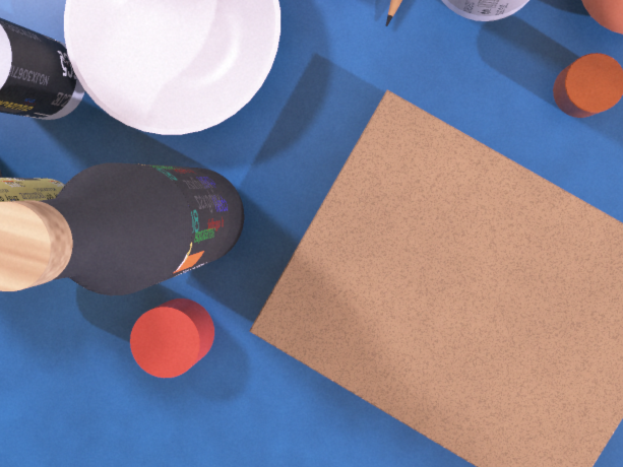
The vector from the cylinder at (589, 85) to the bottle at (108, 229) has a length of 10.6in.
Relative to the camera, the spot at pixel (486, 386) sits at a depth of 17.4in.
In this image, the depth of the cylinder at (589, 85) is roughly 16.6in.
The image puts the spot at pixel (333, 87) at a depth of 18.8in.
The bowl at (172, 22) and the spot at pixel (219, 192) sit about 4.7in from each other.
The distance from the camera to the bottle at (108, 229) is 12.2in.
